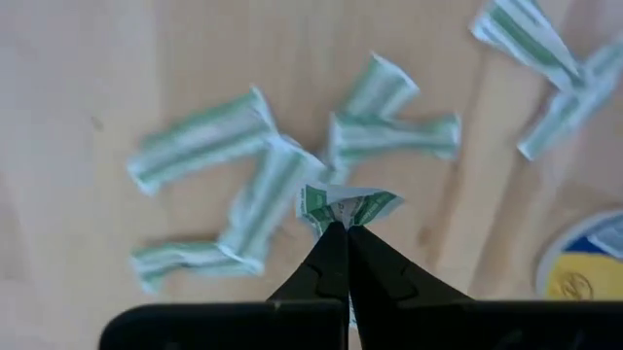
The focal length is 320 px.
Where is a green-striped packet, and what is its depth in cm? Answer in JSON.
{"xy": [224, 134], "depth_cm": 18.6}
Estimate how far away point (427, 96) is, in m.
0.195
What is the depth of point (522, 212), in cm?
24.2
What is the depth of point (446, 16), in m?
0.177
